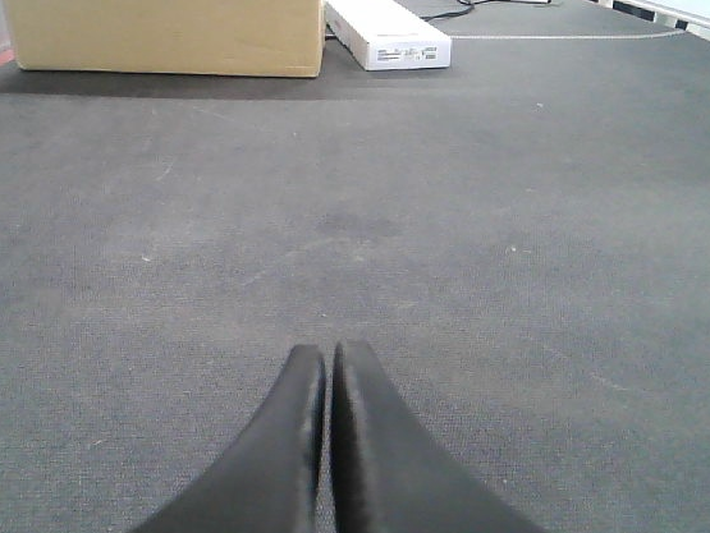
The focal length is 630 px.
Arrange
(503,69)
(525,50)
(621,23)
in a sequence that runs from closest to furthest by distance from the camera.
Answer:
(503,69)
(525,50)
(621,23)

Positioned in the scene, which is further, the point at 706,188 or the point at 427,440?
the point at 706,188

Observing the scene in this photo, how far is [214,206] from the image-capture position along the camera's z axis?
21.60 inches

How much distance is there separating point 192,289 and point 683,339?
31.6 cm

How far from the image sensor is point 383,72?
987 millimetres

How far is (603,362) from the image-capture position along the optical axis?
381 mm

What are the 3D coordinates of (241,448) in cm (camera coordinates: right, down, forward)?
(-1.4, 2.2, 8.0)

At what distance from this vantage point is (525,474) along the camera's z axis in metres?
0.309

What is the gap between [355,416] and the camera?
92 mm

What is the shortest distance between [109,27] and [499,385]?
80.2 centimetres

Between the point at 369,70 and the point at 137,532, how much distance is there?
0.990m

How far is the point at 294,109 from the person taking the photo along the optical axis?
0.805 meters

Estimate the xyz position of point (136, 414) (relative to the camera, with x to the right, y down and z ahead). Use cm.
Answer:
(-11.4, 7.7, 33.2)

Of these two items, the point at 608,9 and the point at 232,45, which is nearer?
the point at 232,45

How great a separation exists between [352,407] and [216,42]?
2.979 feet

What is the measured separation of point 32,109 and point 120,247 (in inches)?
16.41

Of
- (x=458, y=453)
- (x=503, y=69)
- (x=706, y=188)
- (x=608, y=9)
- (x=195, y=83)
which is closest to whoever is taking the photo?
(x=458, y=453)

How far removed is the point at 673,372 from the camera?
376 mm

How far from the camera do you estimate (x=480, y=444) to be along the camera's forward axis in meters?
0.324

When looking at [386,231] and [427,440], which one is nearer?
[427,440]

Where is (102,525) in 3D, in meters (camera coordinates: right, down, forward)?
(-0.108, 0.111, 0.276)

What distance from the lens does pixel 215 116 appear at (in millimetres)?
771

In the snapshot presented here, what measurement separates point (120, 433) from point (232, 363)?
72 mm
